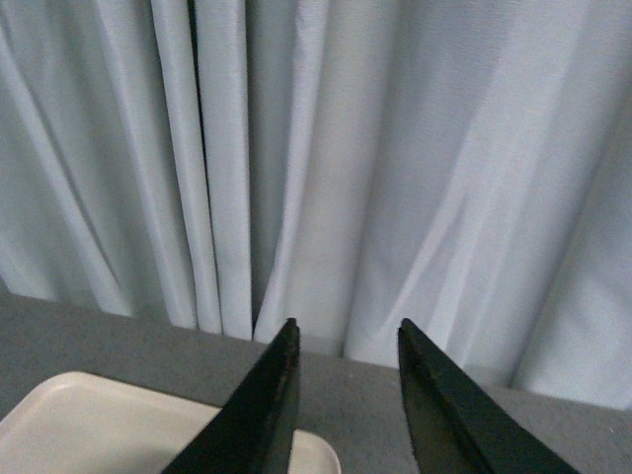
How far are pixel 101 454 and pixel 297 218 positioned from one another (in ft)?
0.896

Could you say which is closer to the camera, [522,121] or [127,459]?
[522,121]

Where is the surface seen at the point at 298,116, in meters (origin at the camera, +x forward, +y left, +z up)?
(0.334, 0.015, 0.107)

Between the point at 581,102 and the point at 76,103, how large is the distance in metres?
0.461

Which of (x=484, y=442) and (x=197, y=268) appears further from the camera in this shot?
(x=197, y=268)

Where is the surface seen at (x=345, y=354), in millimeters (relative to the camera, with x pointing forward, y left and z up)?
(446, -33, -127)

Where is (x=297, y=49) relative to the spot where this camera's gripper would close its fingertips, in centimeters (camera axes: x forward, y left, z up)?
(19.3, 2.2, 16.6)

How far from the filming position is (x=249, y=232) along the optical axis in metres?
0.397

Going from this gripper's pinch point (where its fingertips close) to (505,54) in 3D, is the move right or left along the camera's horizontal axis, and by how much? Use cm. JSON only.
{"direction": "right", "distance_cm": 11.7}

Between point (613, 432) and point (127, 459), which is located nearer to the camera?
point (127, 459)

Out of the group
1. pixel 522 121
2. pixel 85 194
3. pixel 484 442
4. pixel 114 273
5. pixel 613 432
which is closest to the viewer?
pixel 484 442

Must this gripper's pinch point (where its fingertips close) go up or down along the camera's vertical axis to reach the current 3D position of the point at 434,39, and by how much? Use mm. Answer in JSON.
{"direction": "up", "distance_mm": 162}

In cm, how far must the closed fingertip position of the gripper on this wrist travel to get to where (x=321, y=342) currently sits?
37.7

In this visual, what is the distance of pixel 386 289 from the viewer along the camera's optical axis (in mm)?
414

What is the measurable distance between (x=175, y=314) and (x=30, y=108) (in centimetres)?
25.9

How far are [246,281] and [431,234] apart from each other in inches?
7.81

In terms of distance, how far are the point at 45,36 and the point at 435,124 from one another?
353 mm

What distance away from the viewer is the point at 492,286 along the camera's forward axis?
410mm

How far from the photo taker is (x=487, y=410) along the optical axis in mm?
68

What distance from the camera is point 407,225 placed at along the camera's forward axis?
0.360 metres

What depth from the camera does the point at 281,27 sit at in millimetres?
306

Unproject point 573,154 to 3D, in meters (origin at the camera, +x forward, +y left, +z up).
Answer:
(0.324, -0.214, 0.073)

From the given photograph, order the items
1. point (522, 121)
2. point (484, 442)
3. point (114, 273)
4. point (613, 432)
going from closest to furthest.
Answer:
point (484, 442)
point (522, 121)
point (613, 432)
point (114, 273)

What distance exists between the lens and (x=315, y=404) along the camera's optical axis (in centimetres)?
38.1

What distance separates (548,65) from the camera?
0.271 m

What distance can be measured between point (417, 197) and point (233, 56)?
18.7 cm

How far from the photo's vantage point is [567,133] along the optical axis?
316 mm
